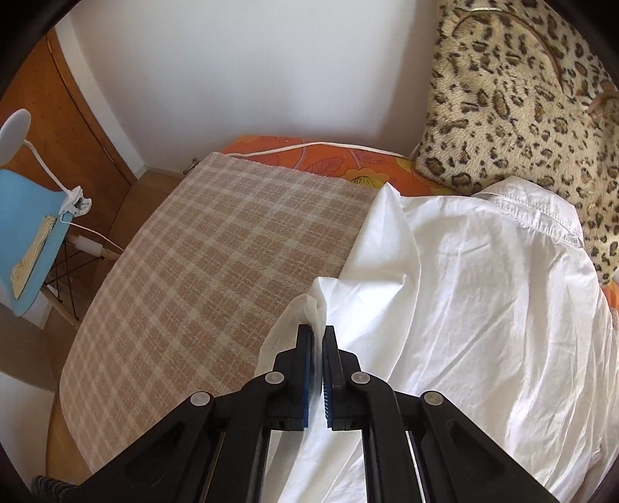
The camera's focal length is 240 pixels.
Input: Is the spot at pixel column 158, row 166 or is the spot at pixel column 151, row 225 the farther one from the camera?
Output: the spot at pixel column 158, row 166
Input: depth of the spot at pixel column 293, row 264
(Unit: centimeters)
Output: 22.9 centimeters
Input: Camera distance of the spot at pixel column 334, row 195? (Unit: centimeters)
Output: 26.8 centimeters
Input: Work out how far the spot at pixel column 293, row 264 is from the spot at pixel column 334, row 195. (Unit: centimeters)
Output: 10.1 centimeters
Input: Say how far the spot at pixel column 158, row 166 is from the spot at pixel column 363, row 187. (Unit: centimeters)
Output: 130.2 centimeters
Input: Now find how far the spot at pixel column 139, row 420 is from the spot at pixel column 181, row 267. (Unit: centimeters)
Output: 19.6 centimeters
